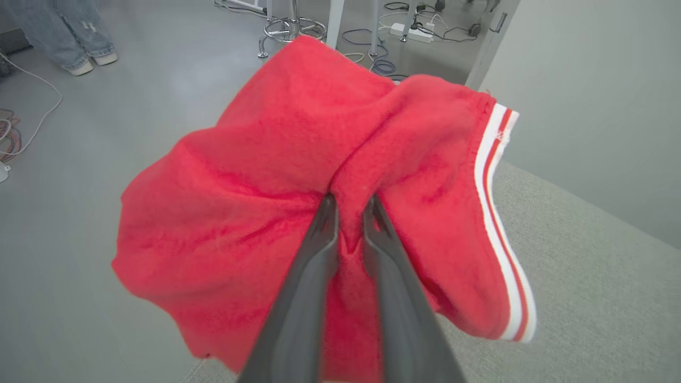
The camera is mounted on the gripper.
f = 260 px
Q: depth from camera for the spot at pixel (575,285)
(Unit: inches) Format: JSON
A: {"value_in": 9.9}
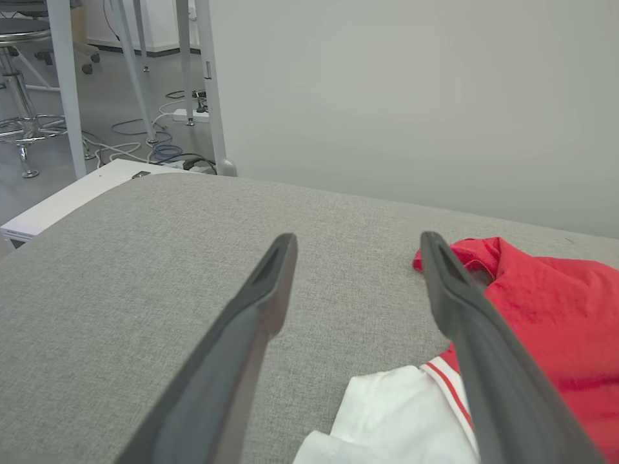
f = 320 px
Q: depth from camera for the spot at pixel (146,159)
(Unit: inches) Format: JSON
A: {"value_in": 50.4}
